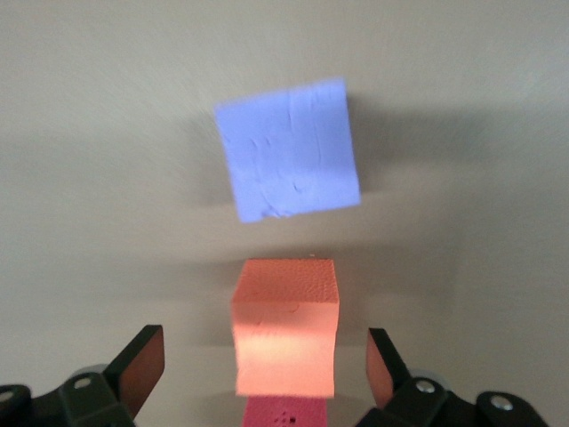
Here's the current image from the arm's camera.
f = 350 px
If you measured the orange block near column 285, row 302 with a tape, what would you get along its longest side? A rough figure will do. Answer: I'd guess 8 centimeters.
I need the width of the purple-blue cube near column 287, row 138. A rough figure will do. Answer: The purple-blue cube near column 287, row 138: about 6 centimeters.
Wider than 2 centimeters? I mean the orange block near column 285, row 302. Answer: yes
Of the orange block near column 285, row 302 and the purple-blue cube near column 287, row 138, which sits deeper in the scene? Answer: The orange block is further.
